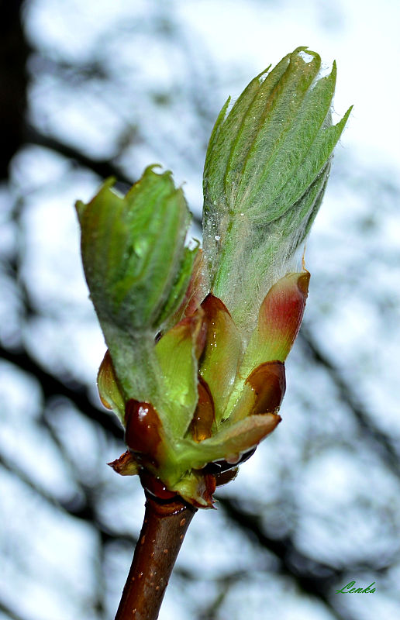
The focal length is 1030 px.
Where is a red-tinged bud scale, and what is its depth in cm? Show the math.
Location: (283, 314)
Opposite edges: (269, 359), (295, 273)
Size in pixels = sqrt((295 - 269)^2 + (359 - 273)^2) = 90 px
Real size ≈ 1.3 cm
Distance from the camera = focal length * real size / size in pixels = 1030 * 1.3 / 90 = 14.9 cm
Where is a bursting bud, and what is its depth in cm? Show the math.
Location: (210, 292)
Opposite edges: (148, 490), (300, 47)
Size in pixels = sqrt((300 - 148)^2 + (490 - 47)^2) = 468 px
Real size ≈ 6.7 cm
Distance from the camera = focal length * real size / size in pixels = 1030 * 6.7 / 468 = 14.7 cm
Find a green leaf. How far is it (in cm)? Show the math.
Location: (266, 180)
Opposite edges: (233, 319), (305, 47)
Size in pixels = sqrt((305 - 233)^2 + (319 - 47)^2) = 281 px
Real size ≈ 4.2 cm
Distance from the camera = focal length * real size / size in pixels = 1030 * 4.2 / 281 = 15.4 cm
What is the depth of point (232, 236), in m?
0.16
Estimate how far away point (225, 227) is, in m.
0.16
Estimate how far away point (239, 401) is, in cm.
14.6
